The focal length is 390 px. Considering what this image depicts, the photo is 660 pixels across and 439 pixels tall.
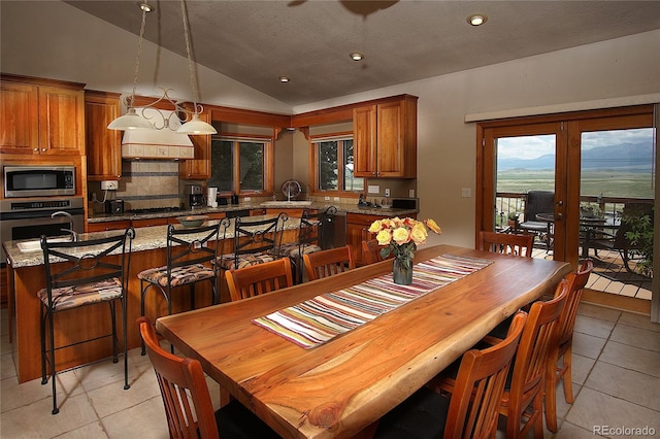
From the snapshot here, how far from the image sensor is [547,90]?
4137 mm

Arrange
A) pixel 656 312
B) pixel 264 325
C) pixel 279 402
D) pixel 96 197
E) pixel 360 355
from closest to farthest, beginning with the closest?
pixel 279 402
pixel 360 355
pixel 264 325
pixel 656 312
pixel 96 197

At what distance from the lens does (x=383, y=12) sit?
3.74 m

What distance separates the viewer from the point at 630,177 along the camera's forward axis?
375 cm

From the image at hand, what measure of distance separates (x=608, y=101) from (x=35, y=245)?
16.1 feet

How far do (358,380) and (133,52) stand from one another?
5.57m

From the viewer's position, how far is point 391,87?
5559 mm

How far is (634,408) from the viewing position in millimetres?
2264

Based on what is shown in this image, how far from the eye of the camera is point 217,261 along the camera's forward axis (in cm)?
321

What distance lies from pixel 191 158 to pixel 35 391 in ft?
11.5

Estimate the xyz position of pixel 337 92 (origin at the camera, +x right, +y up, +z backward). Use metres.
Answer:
(0.12, 1.96, -6.09)

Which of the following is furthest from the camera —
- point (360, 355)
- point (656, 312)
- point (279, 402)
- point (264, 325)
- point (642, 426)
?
point (656, 312)

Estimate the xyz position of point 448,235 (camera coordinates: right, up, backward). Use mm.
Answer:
(1521, -206, -5086)

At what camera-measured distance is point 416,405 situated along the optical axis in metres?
1.49

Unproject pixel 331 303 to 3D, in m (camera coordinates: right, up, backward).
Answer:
(0.01, -0.38, -1.79)

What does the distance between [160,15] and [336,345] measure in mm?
4705

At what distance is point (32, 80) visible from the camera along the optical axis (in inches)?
160

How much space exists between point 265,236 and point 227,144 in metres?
3.27

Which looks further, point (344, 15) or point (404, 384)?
point (344, 15)

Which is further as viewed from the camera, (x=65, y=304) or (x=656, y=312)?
(x=656, y=312)

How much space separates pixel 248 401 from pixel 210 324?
554 millimetres

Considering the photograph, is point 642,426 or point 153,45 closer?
point 642,426

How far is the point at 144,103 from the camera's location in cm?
521
